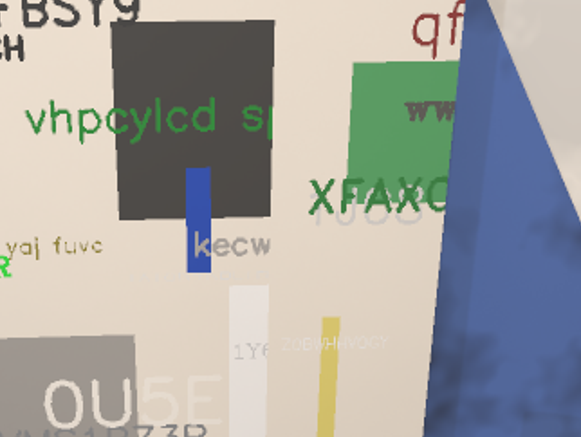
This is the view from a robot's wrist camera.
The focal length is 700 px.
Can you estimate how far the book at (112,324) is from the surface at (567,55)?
roughly 12.3 centimetres

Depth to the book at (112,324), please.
roughly 15.2 centimetres

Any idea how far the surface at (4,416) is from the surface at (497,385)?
roughly 12.8 centimetres

